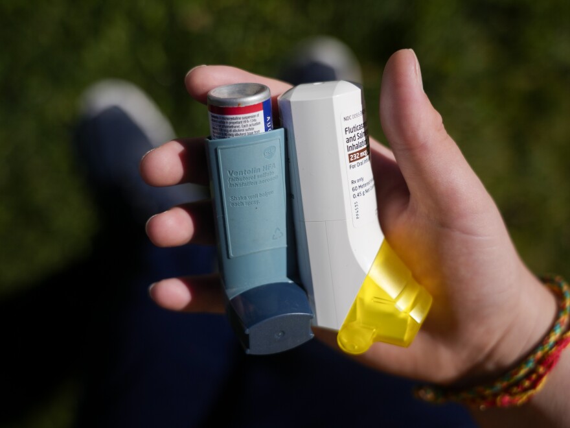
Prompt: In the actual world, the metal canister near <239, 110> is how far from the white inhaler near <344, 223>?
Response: 53 mm.

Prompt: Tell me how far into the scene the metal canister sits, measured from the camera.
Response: 282 mm.

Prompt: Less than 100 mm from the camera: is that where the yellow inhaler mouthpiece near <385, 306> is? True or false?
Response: False.

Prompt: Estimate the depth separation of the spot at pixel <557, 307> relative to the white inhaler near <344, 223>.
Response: 46 mm.

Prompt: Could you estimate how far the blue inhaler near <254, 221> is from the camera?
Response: 297 mm.

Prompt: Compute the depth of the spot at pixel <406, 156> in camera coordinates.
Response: 293 mm.

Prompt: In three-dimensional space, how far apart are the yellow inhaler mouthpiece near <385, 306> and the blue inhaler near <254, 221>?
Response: 55 mm.

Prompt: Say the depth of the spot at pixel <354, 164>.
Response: 292 mm.

